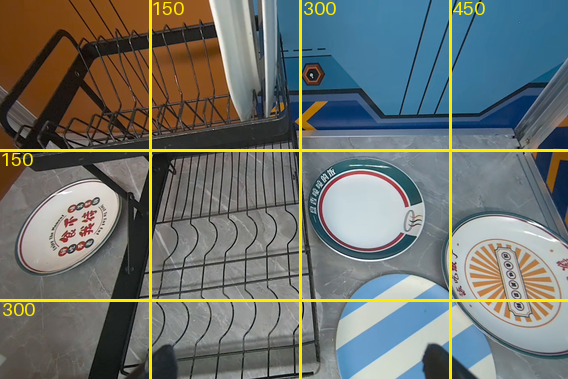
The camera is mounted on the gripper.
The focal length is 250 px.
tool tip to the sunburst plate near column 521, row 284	43.1 centimeters.
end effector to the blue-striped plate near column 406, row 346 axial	16.9 centimeters.
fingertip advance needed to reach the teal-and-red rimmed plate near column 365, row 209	34.6 centimeters.
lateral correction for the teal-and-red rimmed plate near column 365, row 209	Right.
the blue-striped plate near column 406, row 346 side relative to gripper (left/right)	Right.
